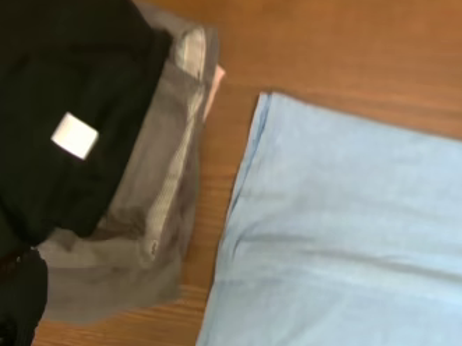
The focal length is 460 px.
How far is the small white tag at (74, 137) in front of your fingers, counting only the gripper's forward direction? Answer in a sentence.

The approach depth from the fingertips to the small white tag at (74, 137) is about 26 cm.

Operator check: the small white tag at (74, 137) left or right of TCP? Answer in a sentence.

Measured against the claw, the small white tag at (74, 137) lies left.

how much further does the gripper need to advance to be level with the cloth at (46, 50)
Answer in a sentence.

The axial distance from the jaws to the cloth at (46, 50) is 27 cm.

What is the lateral distance, with direction, from the gripper tips to the cloth at (46, 50)? Answer in a sentence.

Centering the tool tip on the cloth at (46, 50) calls for a sideways translation of 17 cm left.

